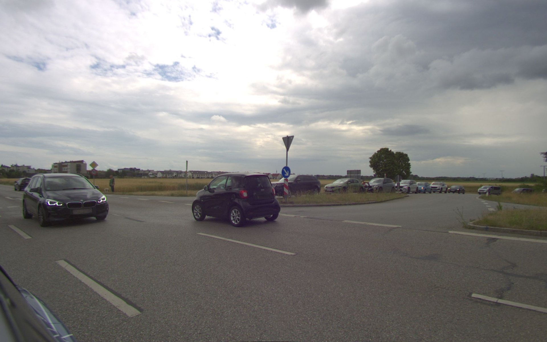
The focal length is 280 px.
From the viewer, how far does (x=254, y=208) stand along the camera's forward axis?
7.62 meters

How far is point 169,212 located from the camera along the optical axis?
1182cm

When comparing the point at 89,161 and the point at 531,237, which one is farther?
the point at 89,161

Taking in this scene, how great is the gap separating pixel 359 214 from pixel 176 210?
761cm

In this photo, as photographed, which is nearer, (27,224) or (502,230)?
(502,230)

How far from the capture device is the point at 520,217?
7.44 metres

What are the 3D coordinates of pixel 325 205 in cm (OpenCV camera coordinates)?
(273, 167, 1375)

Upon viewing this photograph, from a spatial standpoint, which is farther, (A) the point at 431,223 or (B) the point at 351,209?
(B) the point at 351,209

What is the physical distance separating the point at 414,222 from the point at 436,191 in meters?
38.3

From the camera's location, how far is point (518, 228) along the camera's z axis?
21.8 ft

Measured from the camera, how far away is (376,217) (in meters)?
9.69

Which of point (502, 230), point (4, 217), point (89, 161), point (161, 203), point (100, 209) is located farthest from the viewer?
point (89, 161)

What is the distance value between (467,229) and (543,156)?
111 ft

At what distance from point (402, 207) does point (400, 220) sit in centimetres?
514

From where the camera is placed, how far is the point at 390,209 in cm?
1230

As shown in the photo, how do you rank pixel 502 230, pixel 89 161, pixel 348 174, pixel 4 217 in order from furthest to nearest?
pixel 348 174 → pixel 89 161 → pixel 4 217 → pixel 502 230

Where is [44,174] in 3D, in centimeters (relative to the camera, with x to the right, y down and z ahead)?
(-811, 16, 1026)

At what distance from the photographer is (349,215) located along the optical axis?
10.1 meters

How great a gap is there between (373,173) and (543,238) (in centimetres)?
5620

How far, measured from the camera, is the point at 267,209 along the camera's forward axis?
7.21 metres

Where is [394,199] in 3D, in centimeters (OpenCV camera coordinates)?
(882, 199, 1998)

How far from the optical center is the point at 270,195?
7460 mm

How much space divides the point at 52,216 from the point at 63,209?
33 centimetres
